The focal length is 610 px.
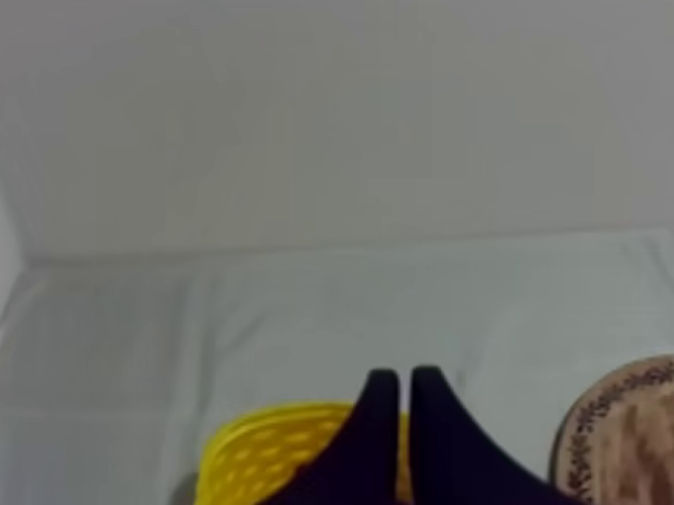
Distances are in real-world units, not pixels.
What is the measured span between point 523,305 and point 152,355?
426 millimetres

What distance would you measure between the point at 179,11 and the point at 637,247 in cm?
64.1

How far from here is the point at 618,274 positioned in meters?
0.704

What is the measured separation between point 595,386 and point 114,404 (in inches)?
19.78

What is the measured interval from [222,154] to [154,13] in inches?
7.13

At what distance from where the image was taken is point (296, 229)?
754 mm

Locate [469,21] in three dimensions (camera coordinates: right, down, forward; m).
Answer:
(0.142, -0.253, 0.615)

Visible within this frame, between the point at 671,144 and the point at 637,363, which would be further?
the point at 671,144

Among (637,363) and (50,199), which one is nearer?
(637,363)

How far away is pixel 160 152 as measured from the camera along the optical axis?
0.684 meters

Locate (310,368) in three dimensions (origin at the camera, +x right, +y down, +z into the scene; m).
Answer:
(-0.029, 0.122, 0.631)

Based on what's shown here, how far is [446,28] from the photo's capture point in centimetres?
62.0

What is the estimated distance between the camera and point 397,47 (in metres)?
0.631

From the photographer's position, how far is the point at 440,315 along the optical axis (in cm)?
67.7

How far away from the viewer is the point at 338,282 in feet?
2.390

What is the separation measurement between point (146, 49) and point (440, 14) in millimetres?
325

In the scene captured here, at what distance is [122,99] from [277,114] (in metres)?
0.185

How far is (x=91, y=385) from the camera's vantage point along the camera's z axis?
61.8 centimetres

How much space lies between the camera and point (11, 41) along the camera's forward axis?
605 mm

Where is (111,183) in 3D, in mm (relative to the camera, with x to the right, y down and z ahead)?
(-278, -83, 705)

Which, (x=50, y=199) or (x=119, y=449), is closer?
(x=119, y=449)
